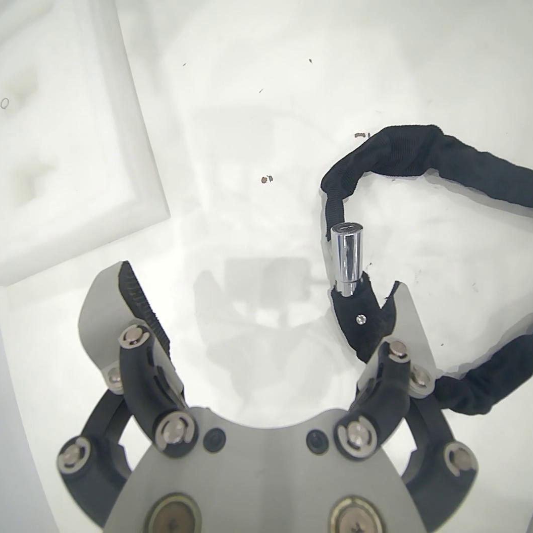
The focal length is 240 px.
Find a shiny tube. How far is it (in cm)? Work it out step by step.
Location: (345, 233)
Edges: (345, 296), (347, 222)
Span in the image = sqrt((347 - 345)^2 + (296 - 222)^2) = 74 px
Physical span ≈ 4.7 cm
Distance = focal length * physical span / span in the image = 240 * 4.7 / 74 = 15.2 cm
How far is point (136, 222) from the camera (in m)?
0.19
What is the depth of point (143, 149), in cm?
19.3
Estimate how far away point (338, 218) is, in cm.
16.9
